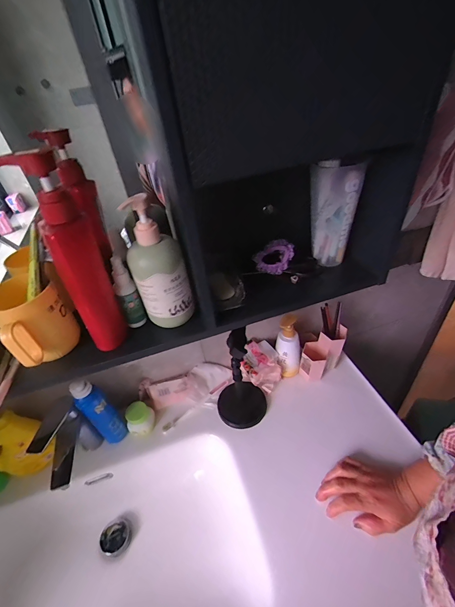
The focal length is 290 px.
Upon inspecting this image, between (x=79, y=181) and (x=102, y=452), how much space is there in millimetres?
565

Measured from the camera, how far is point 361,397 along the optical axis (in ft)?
2.18

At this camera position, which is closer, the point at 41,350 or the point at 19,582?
the point at 41,350

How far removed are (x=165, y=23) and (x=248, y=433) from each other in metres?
0.67

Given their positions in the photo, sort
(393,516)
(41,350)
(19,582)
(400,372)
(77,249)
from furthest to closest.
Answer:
(400,372) → (19,582) → (393,516) → (41,350) → (77,249)

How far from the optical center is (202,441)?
2.108 feet

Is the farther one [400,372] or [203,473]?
[400,372]

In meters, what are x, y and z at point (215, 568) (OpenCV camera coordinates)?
(-0.022, 0.500, 0.549)

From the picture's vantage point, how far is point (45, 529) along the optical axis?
59.3 cm

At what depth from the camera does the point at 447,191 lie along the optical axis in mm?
599

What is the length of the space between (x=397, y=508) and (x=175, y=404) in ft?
1.51

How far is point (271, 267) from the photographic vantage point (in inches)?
19.69

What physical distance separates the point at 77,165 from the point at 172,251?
0.21 metres

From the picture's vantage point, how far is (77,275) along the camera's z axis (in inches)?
14.06

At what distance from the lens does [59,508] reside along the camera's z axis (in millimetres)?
625

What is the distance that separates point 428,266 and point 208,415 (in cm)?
62.7

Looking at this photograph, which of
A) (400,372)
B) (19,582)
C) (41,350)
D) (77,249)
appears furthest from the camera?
(400,372)

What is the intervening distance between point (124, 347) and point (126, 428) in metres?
0.26

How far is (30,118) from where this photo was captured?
200.4 centimetres

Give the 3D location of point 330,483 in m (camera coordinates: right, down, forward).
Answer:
(0.181, 0.316, 0.509)

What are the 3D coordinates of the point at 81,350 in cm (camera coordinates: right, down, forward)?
(-23.0, 7.4, 45.7)

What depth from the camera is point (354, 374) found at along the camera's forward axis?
0.69 metres

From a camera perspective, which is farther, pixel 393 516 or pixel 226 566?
pixel 226 566
